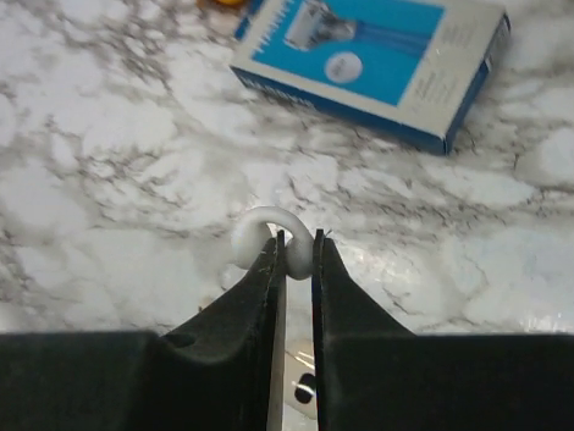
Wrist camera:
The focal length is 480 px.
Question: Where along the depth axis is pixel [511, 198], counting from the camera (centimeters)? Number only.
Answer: 32.0

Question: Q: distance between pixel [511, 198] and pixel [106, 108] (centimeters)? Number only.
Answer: 37.4

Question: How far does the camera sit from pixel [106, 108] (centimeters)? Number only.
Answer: 47.1

